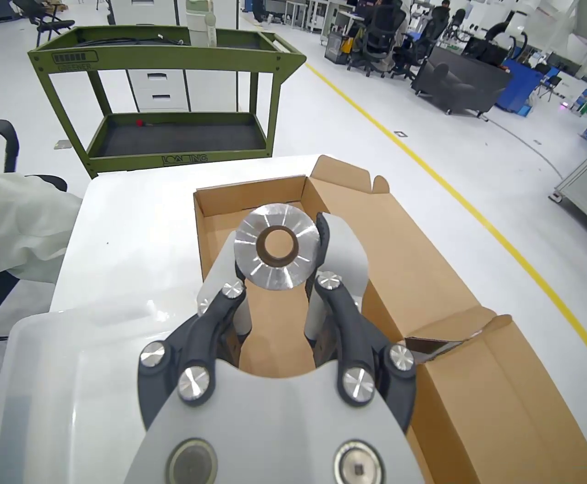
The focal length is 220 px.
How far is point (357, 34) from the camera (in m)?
3.274
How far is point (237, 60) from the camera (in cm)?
59.9
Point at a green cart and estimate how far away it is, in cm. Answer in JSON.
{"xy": [127, 140], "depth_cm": 86.8}
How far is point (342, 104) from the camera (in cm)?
245.5
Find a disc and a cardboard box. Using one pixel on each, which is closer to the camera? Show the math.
Disc: at (268, 271), depth ≈ 10.1 cm
Cardboard box: at (492, 417), depth ≈ 24.1 cm
Compare the depths: 10.1 < 24.1
Answer: disc
